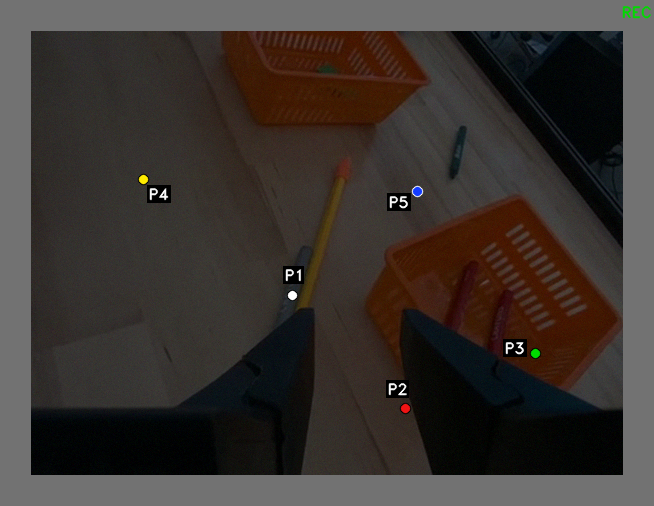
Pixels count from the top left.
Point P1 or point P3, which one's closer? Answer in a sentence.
Point P1 is closer.
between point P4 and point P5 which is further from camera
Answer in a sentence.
That's point P5.
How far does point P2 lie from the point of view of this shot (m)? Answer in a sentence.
I'd say 0.234 m.
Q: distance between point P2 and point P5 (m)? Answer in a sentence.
The distance is about 0.183 m.
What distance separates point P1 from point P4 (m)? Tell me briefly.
Roughly 0.114 m in a straight line.
